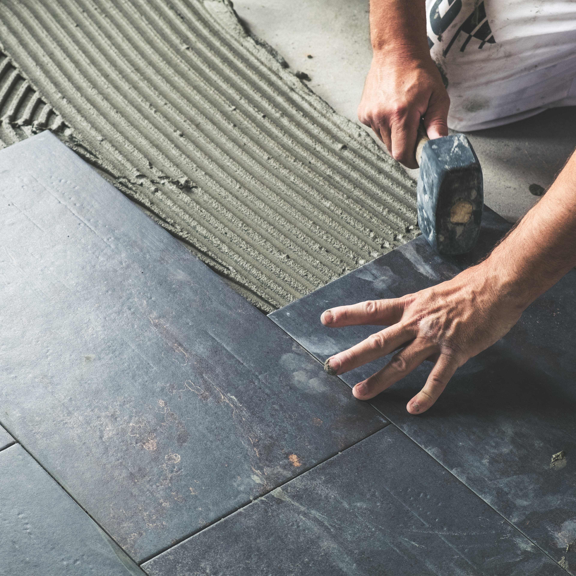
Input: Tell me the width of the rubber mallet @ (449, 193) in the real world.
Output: 6.3 centimeters
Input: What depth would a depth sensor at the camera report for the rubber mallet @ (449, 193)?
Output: 85.3 centimeters
